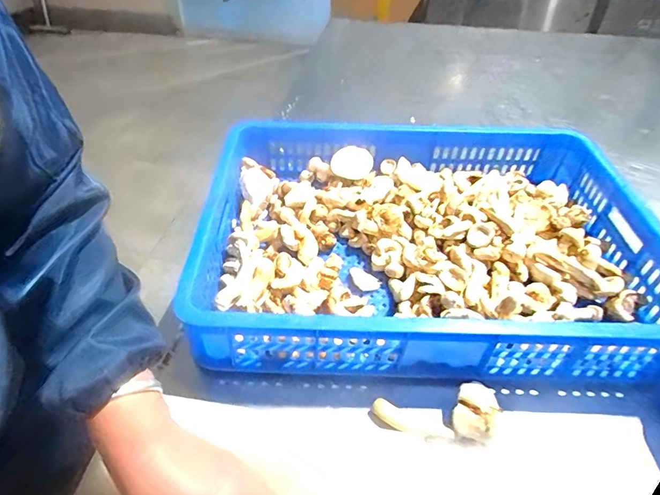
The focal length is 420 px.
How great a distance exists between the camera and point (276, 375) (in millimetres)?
493

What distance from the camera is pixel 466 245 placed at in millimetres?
626

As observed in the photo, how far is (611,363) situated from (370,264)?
30.9 cm

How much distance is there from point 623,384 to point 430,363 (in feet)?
0.743

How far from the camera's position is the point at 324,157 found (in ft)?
2.436

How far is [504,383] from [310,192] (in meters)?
0.376

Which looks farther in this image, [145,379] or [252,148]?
[252,148]

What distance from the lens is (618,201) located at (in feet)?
2.193

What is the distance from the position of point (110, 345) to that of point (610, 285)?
1.973 feet

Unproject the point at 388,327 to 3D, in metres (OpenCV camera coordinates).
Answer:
(0.059, 0.081, 0.433)

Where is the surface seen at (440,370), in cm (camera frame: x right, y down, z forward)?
(13.0, 14.6, 51.3)

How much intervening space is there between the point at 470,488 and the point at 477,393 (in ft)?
0.302

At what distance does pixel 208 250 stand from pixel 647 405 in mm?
542

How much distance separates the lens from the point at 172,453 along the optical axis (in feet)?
1.026

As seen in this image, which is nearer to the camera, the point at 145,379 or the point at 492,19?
the point at 145,379

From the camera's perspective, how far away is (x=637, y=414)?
49.4 centimetres

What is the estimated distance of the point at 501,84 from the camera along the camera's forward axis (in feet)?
3.803

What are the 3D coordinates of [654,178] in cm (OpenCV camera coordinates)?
(65.3, -14.0, 87.9)

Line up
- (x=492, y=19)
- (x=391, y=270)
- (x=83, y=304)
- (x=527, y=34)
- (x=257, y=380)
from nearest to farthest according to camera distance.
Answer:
(x=83, y=304) < (x=257, y=380) < (x=391, y=270) < (x=527, y=34) < (x=492, y=19)

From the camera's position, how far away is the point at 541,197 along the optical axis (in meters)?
0.730

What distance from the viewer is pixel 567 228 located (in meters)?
0.637

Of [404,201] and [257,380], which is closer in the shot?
[257,380]

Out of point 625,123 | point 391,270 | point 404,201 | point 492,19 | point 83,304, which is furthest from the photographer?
point 492,19
